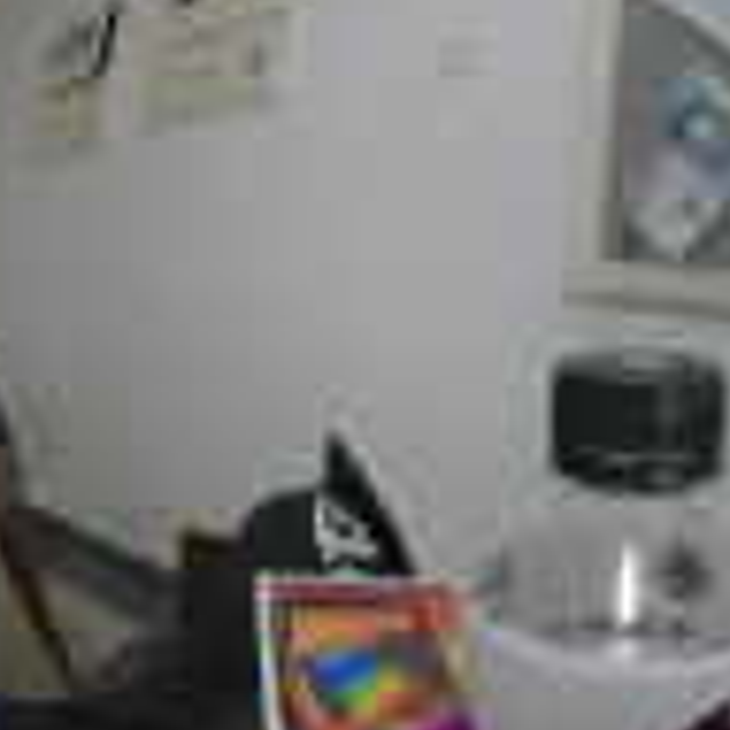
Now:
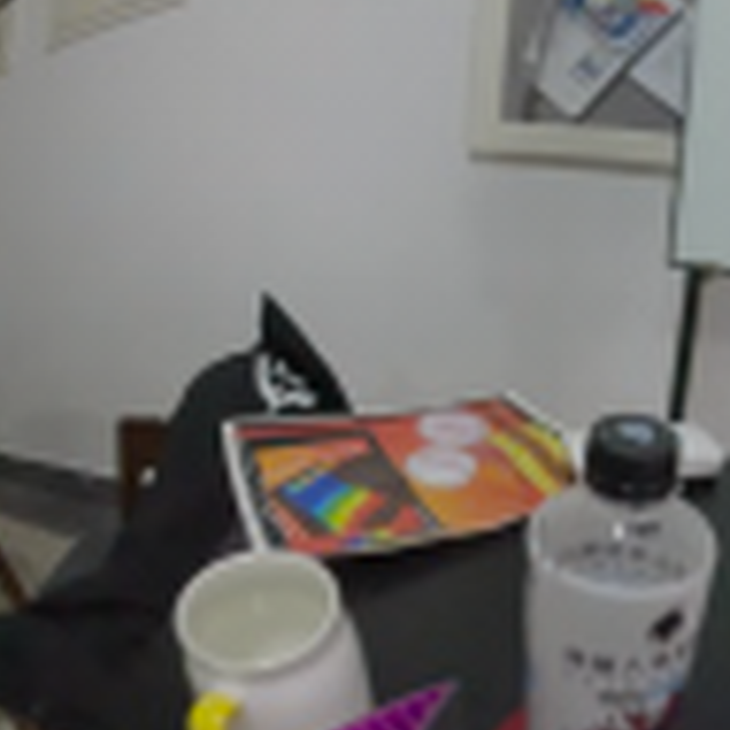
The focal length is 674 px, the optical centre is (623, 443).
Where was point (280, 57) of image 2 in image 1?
[374, 174]
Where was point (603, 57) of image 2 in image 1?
[706, 195]
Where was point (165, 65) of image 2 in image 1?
[257, 167]
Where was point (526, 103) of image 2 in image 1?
[626, 242]
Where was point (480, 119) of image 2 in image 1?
[578, 256]
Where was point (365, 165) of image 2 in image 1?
[458, 296]
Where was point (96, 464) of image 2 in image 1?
[164, 559]
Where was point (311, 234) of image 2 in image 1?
[400, 363]
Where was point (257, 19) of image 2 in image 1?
[351, 131]
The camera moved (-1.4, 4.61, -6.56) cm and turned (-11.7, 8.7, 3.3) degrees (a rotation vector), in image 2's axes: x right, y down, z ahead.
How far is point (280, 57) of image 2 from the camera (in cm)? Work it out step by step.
Match in image 1: (374, 174)
Lens distortion: too large to triangulate
Depth ~ 106.4 cm
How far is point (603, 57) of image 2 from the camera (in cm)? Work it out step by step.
Match in image 1: (706, 195)
Lens distortion: too large to triangulate
Depth ~ 107.0 cm
